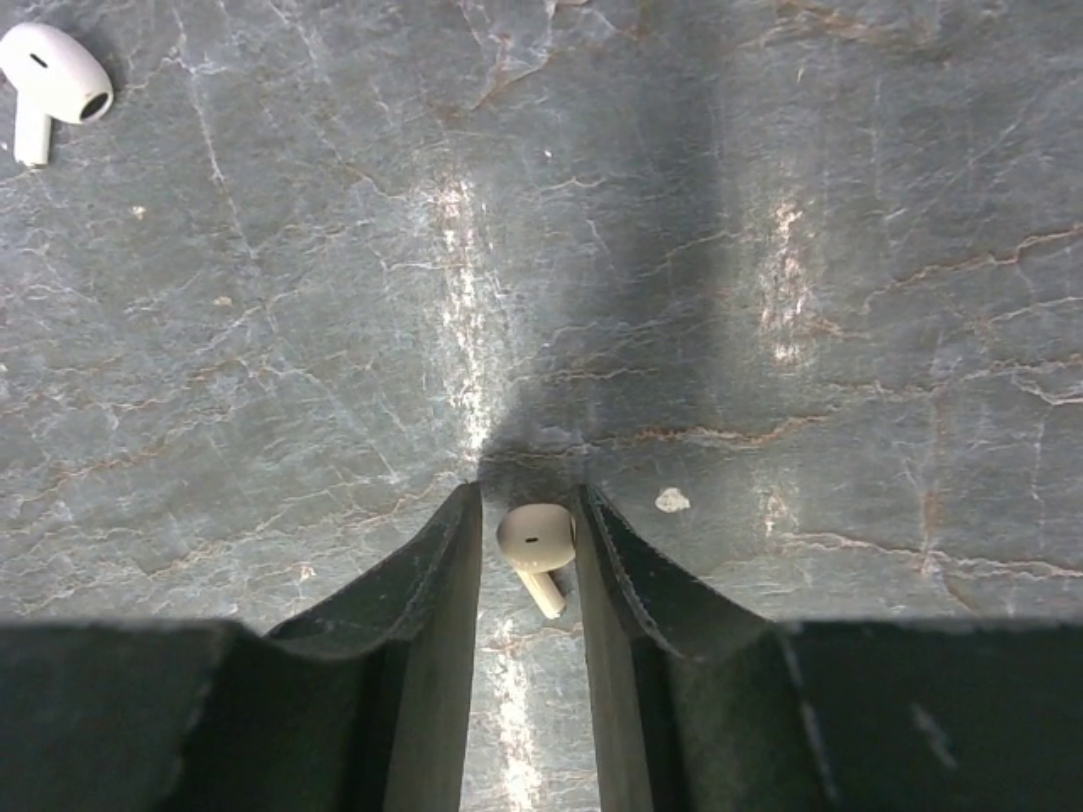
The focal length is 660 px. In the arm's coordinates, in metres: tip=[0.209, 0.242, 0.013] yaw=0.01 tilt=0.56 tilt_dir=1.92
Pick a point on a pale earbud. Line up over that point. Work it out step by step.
Pale earbud: pixel (535, 533)
Spot straight below the gripper: (529, 499)
Error right in the image ≈ 0.002 m
Error up in the image ≈ -0.007 m
Image right, in the arm's axes = (cos(yaw), sin(yaw)) = (cos(0.01), sin(0.01)) = (1.000, 0.010)
Image up, in the arm's axes = (-sin(yaw), cos(yaw)) = (-0.010, 1.000)
Move = error right × image right + error up × image up = 0.002 × (1.000, 0.010) + (-0.007) × (-0.010, 1.000) = (0.002, -0.007) m
New position = tip + move = (0.209, 0.242) + (0.002, -0.007) = (0.211, 0.235) m
Distance to move = √(0.002² + (-0.007)²) = 0.007 m
Lined up before moving (within 0.02 m)? 0.007 < 0.02, so yes
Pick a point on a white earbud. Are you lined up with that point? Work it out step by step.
White earbud: pixel (54, 75)
Spot straight below the gripper: (529, 499)
Error right in the image ≈ -0.092 m
Error up in the image ≈ 0.089 m
Image right, in the arm's axes = (cos(yaw), sin(yaw)) = (cos(0.01), sin(0.01)) = (1.000, 0.010)
Image up, in the arm's axes = (-sin(yaw), cos(yaw)) = (-0.010, 1.000)
Move = error right × image right + error up × image up = -0.092 × (1.000, 0.010) + 0.089 × (-0.010, 1.000) = (-0.093, 0.088) m
New position = tip + move = (0.209, 0.242) + (-0.093, 0.088) = (0.116, 0.330) m
Distance to move = √((-0.093)² + 0.088²) = 0.128 m
Lined up (within 0.02 m)? 0.128 ≥ 0.02, so no
